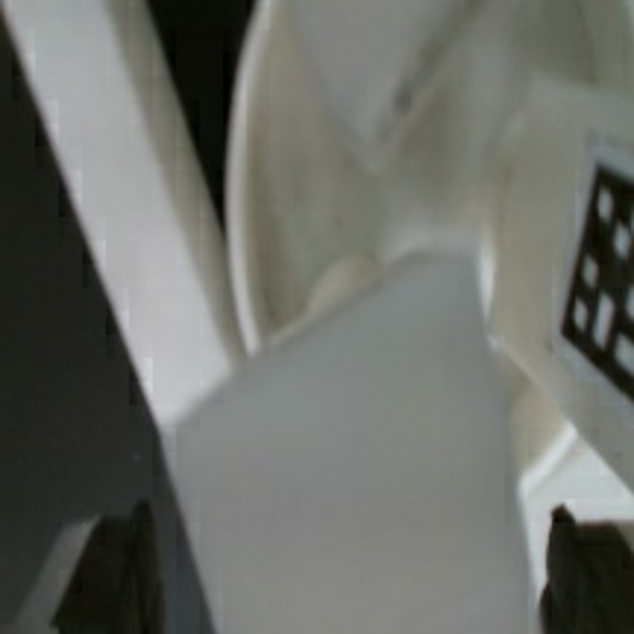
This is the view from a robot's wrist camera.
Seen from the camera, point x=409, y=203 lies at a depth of five inches.
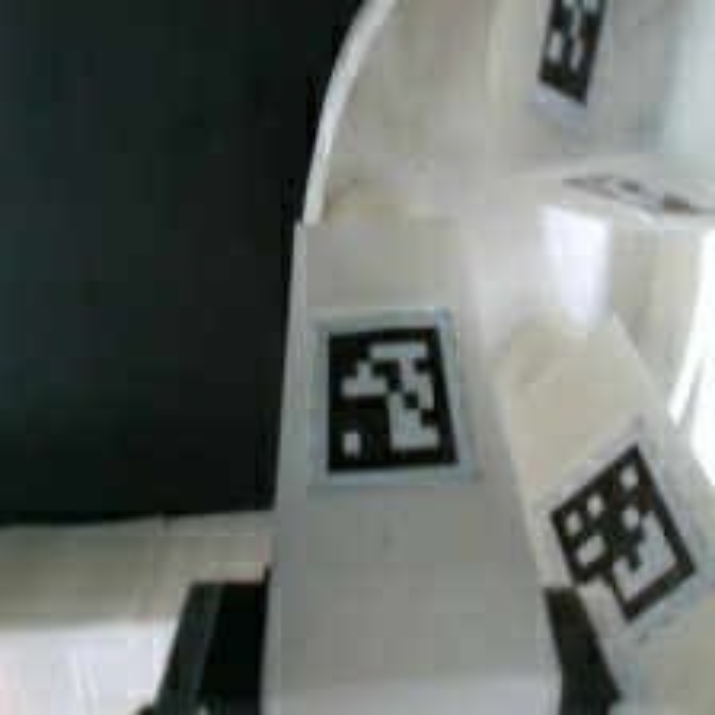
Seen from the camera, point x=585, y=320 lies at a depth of six inches.
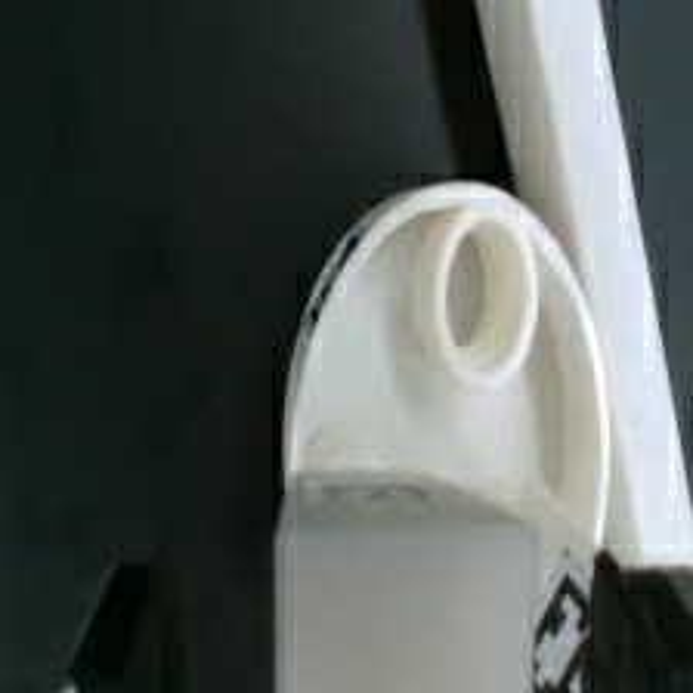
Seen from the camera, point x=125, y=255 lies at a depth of six inches.
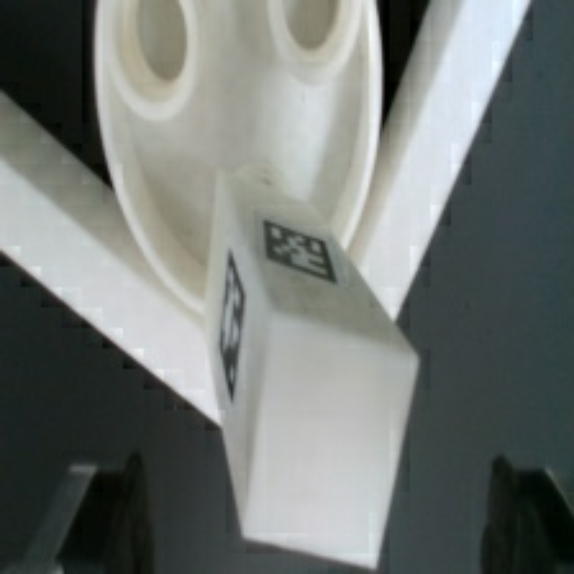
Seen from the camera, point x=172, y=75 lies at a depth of six inches.
